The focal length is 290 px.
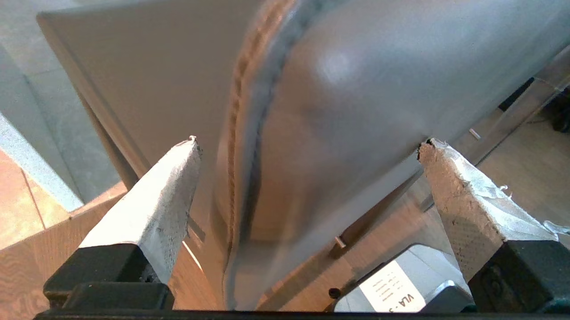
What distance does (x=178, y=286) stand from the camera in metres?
0.72

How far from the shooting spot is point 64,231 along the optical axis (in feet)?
2.40

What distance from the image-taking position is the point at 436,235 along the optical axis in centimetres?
100.5

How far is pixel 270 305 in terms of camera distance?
0.78 meters

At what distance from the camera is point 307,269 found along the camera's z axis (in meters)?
0.84

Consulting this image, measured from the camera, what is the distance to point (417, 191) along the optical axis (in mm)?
1077

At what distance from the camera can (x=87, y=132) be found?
3.008ft
